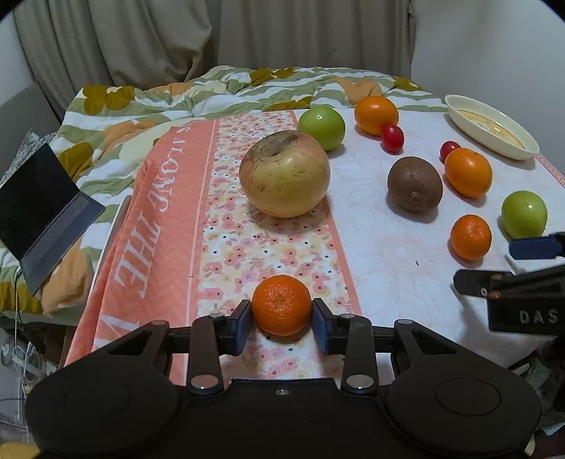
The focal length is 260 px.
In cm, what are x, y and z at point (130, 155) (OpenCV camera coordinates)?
(-42.4, -25.3, 61.6)

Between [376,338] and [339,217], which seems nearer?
[376,338]

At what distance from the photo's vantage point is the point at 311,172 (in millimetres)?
179

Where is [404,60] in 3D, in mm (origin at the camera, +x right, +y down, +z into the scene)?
(700, -1065, 1113)

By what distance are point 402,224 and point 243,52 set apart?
140.8cm

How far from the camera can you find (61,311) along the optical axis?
45.1 cm

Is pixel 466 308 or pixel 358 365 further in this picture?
pixel 466 308

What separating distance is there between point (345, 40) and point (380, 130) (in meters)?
1.33

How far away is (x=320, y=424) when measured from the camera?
0.05m

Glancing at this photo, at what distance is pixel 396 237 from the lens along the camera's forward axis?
0.20m

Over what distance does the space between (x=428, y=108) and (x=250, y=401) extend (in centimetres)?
106.6

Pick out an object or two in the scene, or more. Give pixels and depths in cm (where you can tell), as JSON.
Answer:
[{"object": "laptop", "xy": [39, 208]}, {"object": "small mandarin", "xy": [281, 304], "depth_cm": 14.0}]

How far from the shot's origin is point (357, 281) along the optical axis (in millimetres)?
179

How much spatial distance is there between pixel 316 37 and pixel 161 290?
1.50 m

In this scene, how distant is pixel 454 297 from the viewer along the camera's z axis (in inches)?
6.41

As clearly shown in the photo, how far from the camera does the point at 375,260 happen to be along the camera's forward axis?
0.19m

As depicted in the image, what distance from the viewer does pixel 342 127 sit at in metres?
0.26

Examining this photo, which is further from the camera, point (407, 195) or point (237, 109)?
point (237, 109)
